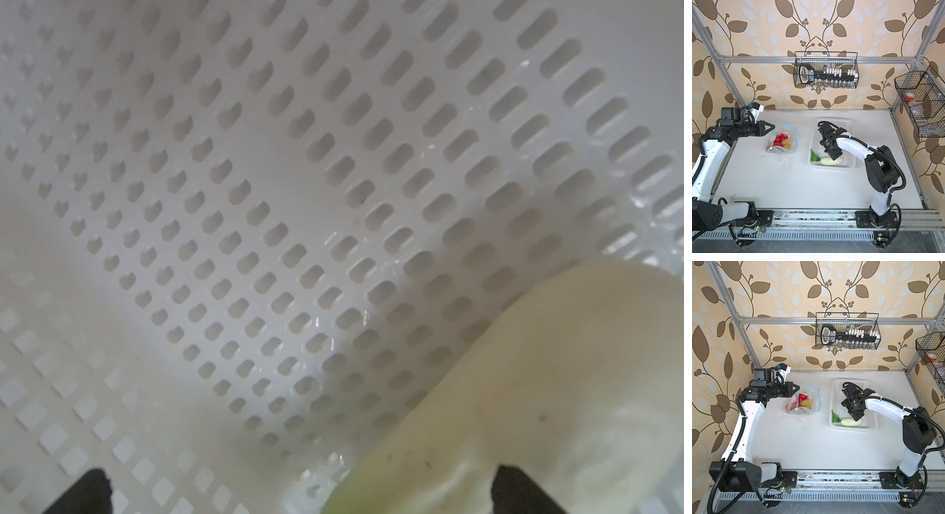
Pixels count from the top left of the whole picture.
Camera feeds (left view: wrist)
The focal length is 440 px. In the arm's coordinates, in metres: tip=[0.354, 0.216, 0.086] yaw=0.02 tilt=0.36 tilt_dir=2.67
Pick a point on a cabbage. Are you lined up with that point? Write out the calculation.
Cabbage: at (541, 425)
Going straight down, the gripper lands at: (359, 334)
Error right in the picture: about 0.052 m
Error up in the picture: about 0.006 m (measured in the arm's xy plane; from this camera angle, the point appears below the landing spot)
Picture right, in the arm's axes = (cos(yaw), sin(yaw)) = (cos(0.02), sin(0.02)) = (1.000, 0.020)
Picture up, in the arm's axes = (-sin(yaw), cos(yaw)) = (-0.020, 1.000)
Move = error right * picture right + error up * picture up = 0.052 * (1.000, 0.020) + 0.006 * (-0.020, 1.000) = (0.052, 0.007) m
Goal = tip + move = (0.354, 0.216) + (0.052, 0.007) = (0.406, 0.223) m
Length of the move = sqrt(0.052^2 + 0.007^2) = 0.052 m
Lined up (within 0.02 m)? 0.052 >= 0.02, so no
